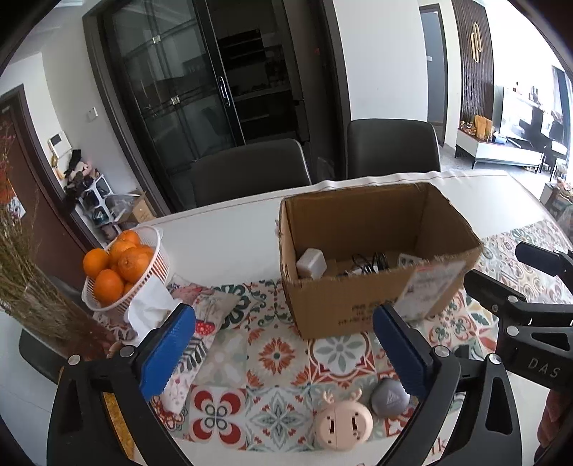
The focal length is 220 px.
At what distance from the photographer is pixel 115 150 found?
46.18 inches

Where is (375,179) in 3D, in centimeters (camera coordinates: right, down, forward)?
(25.9, -18.2, 56.9)

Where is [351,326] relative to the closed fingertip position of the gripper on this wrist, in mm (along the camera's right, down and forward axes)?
(90, 75, 140)

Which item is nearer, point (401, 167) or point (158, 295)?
point (158, 295)

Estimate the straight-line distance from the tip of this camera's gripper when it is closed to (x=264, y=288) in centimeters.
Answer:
26.8

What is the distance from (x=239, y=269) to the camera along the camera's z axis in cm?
43.6

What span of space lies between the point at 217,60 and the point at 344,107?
84.3 centimetres

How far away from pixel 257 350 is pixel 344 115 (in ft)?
4.446

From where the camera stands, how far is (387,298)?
221 mm

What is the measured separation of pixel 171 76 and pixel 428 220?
1577mm

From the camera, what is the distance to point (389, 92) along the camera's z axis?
3.401 ft

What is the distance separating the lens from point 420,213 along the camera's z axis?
0.315 m

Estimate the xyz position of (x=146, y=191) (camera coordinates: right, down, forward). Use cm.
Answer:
(-108.8, -41.0, 146.7)

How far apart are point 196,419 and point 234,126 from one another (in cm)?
149.5

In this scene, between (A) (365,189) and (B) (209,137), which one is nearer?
(A) (365,189)

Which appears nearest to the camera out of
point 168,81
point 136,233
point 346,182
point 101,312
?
point 101,312

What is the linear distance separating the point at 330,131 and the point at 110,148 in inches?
66.13

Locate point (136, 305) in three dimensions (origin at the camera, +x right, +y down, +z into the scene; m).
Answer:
(-0.197, 0.083, 0.239)

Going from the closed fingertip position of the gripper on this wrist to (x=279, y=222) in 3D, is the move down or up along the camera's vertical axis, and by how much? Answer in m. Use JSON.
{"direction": "up", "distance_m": 0.061}

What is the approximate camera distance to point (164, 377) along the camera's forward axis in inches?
2.78

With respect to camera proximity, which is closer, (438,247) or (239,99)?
(438,247)

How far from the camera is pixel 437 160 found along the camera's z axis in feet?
2.187

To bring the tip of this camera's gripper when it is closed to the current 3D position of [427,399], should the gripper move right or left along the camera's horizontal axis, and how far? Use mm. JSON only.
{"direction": "right", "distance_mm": 42}

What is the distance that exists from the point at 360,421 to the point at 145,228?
23.62 inches

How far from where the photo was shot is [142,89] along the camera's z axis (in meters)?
0.990

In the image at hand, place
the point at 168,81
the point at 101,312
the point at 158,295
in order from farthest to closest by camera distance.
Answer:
the point at 168,81
the point at 101,312
the point at 158,295

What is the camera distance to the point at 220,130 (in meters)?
1.306
